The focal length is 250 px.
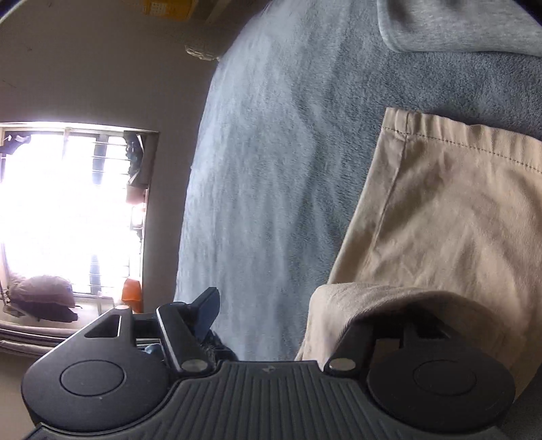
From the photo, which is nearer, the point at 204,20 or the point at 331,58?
the point at 331,58

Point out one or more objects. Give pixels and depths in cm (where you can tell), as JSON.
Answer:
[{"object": "tan cloth", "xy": [372, 301]}, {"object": "bright window", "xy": [68, 210]}, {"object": "trouser leg", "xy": [457, 210], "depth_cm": 11.6}, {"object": "grey folded cloth", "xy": [457, 24]}]

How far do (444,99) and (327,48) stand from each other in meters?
0.177

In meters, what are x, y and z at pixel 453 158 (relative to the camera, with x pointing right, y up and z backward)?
(0.110, 0.045, -0.117)

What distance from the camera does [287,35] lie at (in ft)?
1.059

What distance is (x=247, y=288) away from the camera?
14.41 inches

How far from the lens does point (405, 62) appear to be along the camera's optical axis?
0.147 m

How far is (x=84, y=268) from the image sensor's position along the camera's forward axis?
2.012 meters

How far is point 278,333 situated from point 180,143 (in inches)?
54.53

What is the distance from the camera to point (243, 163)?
0.413 metres

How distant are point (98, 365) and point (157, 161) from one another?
1538 mm

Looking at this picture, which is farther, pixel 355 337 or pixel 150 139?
pixel 150 139

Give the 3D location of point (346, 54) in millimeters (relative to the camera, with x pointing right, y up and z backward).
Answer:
(80, 188, -208)

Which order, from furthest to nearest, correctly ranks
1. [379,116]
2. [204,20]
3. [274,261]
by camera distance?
[204,20], [274,261], [379,116]

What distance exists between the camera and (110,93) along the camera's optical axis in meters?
1.081

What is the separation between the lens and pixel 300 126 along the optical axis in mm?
275

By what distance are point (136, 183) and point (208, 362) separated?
1.716 metres

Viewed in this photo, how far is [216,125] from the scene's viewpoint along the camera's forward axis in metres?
0.594
